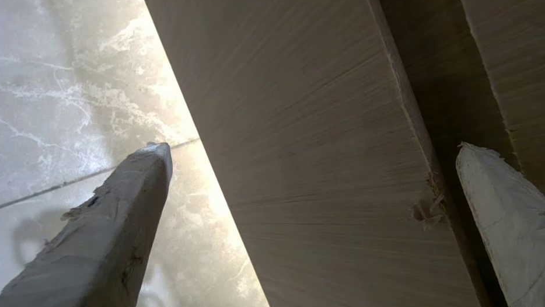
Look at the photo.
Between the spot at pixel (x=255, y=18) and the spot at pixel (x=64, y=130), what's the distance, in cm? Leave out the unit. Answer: 39.7
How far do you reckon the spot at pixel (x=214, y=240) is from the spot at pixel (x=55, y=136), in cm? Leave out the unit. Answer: 25.5
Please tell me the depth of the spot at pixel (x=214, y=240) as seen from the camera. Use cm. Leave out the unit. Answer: 55.6
